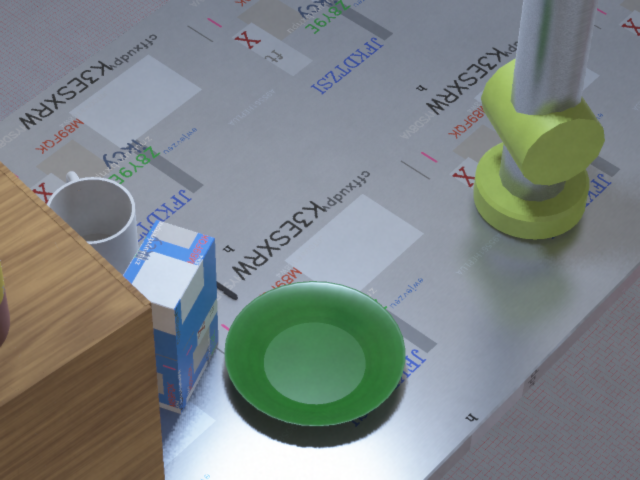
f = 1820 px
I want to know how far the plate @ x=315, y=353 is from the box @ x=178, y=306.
about 21 cm
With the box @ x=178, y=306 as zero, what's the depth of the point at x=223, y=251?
about 25 cm
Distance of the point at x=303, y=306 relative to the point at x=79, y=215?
about 25 cm
